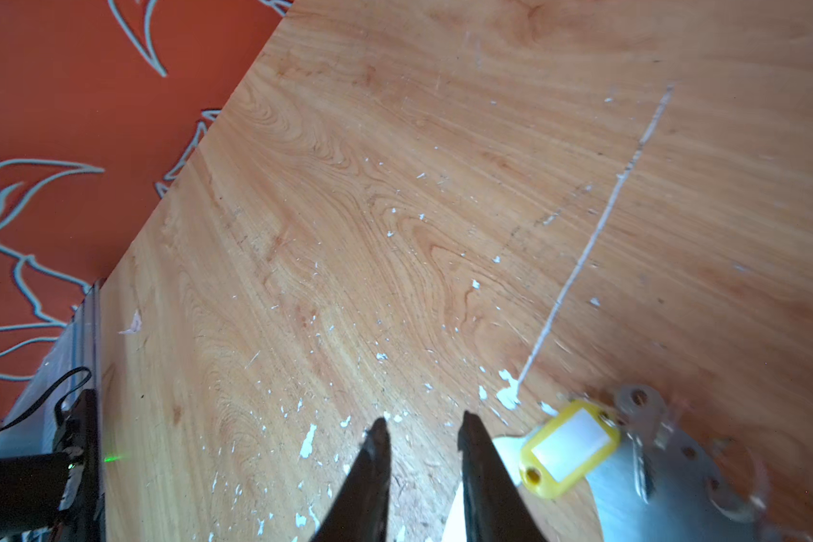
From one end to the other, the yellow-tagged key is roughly 4.5 cm.
